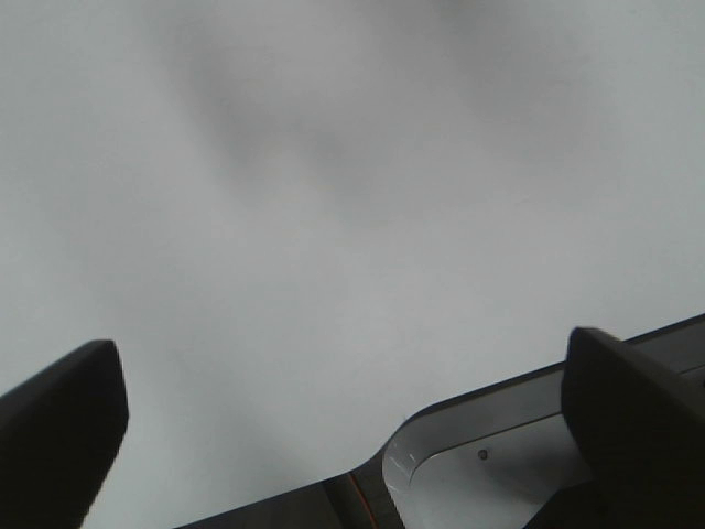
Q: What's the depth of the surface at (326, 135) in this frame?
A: The surface at (326, 135) sits about 23.3 cm away.
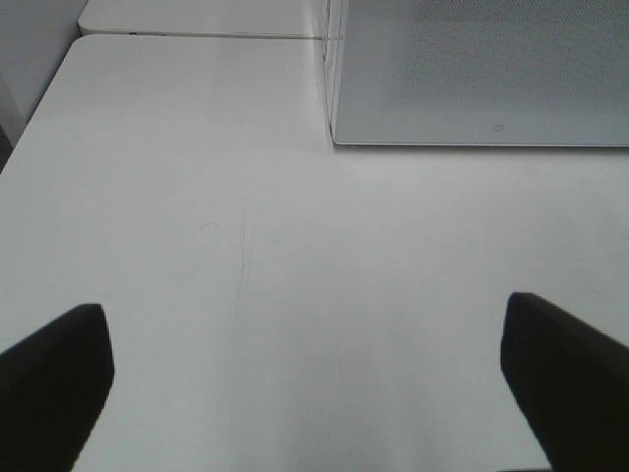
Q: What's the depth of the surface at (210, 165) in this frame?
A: The surface at (210, 165) sits about 52.1 cm away.
